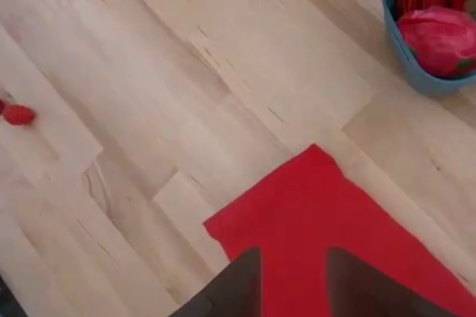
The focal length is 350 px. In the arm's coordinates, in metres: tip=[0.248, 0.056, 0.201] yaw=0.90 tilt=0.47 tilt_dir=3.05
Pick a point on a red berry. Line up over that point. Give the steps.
Red berry: at (18, 114)
Where the gripper would land: (340, 226)
Error right in the picture ≈ -0.346 m
Error up in the picture ≈ 0.119 m
Picture right, in the arm's axes = (cos(yaw), sin(yaw)) = (cos(0.90), sin(0.90)) = (0.622, 0.783)
Picture up, in the arm's axes = (-sin(yaw), cos(yaw)) = (-0.783, 0.622)
Move = error right × picture right + error up × picture up = -0.346 × (0.622, 0.783) + 0.119 × (-0.783, 0.622) = (-0.308, -0.197) m
New position = tip + move = (0.248, 0.056) + (-0.308, -0.197) = (-0.060, -0.141) m
Distance to move = √((-0.308)² + (-0.197)²) = 0.366 m
Lined up before the move (within 0.02 m)? 0.366 ≥ 0.02, so no
